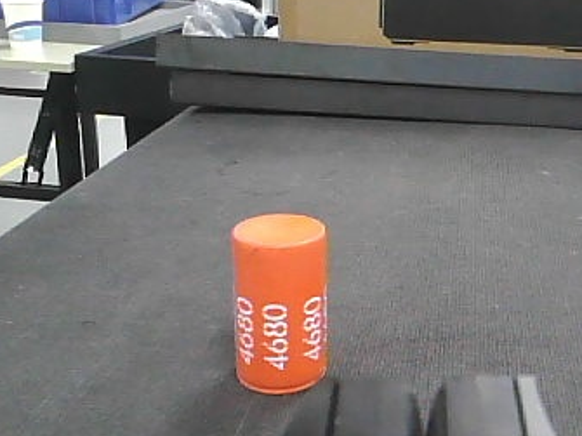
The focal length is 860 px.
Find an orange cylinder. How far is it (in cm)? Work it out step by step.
Pixel: (280, 303)
Edge pixels: (279, 214), (279, 393)
Span in pixels = 393 - 214 = 179 px
Real span ≈ 8.7 cm
Distance = focal length * real span / span in pixels = 860 * 8.7 / 179 = 41.8 cm
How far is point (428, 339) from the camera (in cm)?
48.1
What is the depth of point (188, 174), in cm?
74.3
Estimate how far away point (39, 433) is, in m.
0.387
